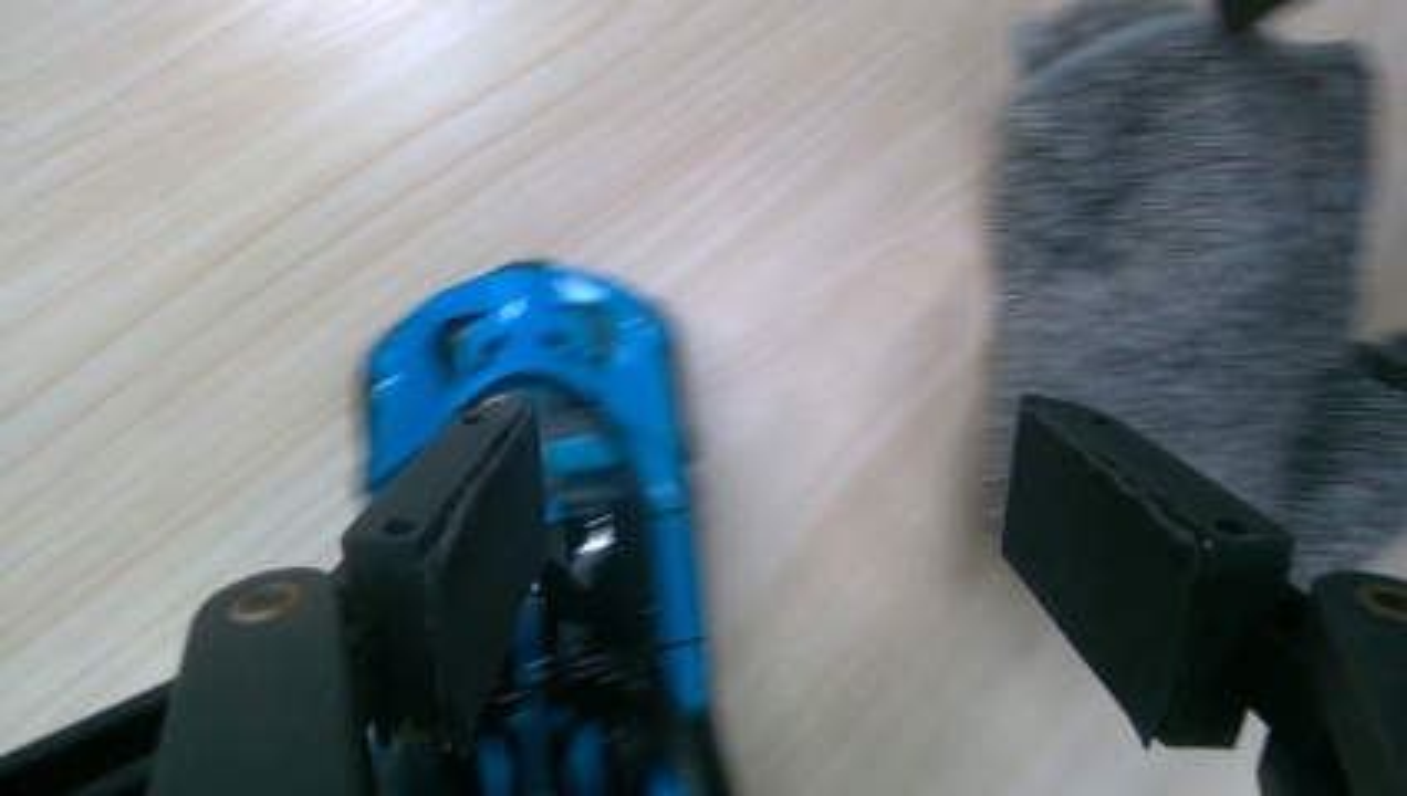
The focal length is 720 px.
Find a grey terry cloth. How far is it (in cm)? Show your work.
Pixel: (1186, 147)
Opposite edges: (1001, 286), (1353, 294)
Apparent span = sqrt((1353 - 1001)^2 + (294 - 286)^2) = 352 px
Actual span: about 9.3 cm
Distance from the camera = focal length * actual span / apparent span = 720 * 9.3 / 352 = 19.0 cm
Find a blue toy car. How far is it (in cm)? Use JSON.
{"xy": [539, 333], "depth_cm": 15.4}
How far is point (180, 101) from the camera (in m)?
0.191
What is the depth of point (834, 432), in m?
0.174
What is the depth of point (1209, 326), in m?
0.182
